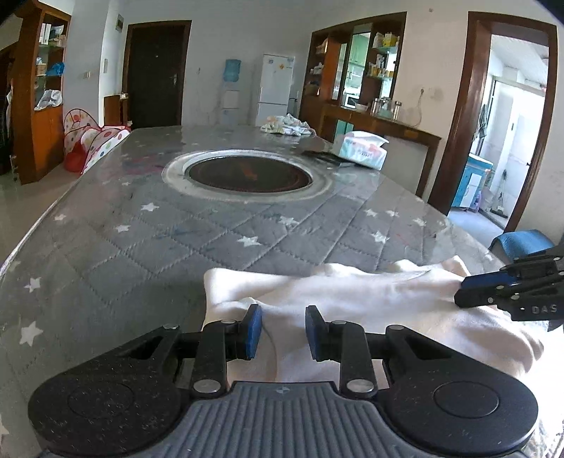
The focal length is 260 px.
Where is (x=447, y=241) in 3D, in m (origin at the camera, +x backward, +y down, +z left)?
(-0.349, -0.010, -0.254)

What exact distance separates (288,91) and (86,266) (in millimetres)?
4165

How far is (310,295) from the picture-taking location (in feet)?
0.611

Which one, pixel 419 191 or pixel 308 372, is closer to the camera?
pixel 308 372

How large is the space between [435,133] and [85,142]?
11.906 feet

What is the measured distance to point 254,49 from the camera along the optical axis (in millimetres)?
3321

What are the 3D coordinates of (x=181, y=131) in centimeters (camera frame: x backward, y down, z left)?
(-76.6, -39.0, 34.5)

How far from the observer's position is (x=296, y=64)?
363.4cm

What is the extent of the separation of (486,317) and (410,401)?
0.201m

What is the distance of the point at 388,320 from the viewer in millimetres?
179

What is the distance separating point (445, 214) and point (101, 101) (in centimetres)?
429.1

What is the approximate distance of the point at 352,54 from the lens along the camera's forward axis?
3.126 meters

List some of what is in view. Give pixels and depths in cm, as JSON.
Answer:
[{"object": "grey star-patterned table", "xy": [176, 229], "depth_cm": 27.2}, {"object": "white garment", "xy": [352, 299], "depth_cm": 19.1}]

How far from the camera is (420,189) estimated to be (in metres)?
2.088

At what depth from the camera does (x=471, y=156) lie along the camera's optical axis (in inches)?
82.83

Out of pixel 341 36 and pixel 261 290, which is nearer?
pixel 261 290

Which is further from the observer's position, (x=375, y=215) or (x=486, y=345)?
(x=375, y=215)

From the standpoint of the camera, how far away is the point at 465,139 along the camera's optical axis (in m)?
1.659
